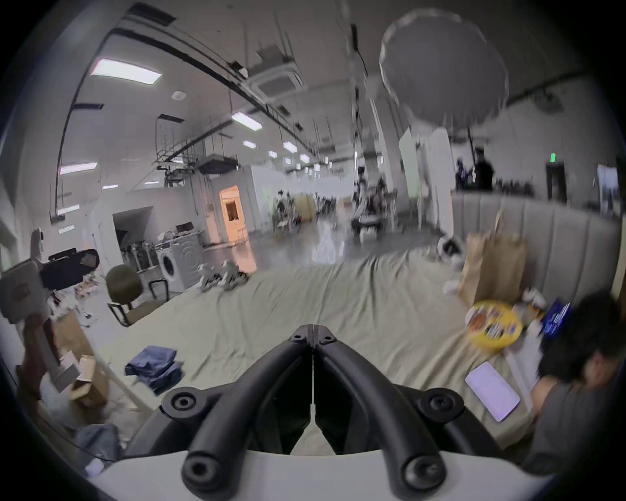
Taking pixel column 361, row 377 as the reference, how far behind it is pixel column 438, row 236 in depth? 111.7in
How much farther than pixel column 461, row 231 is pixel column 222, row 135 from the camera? 213.0in
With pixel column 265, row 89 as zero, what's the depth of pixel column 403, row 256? -58.5in
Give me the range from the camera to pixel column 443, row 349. 14.7in
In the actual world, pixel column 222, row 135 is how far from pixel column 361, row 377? 348.9in
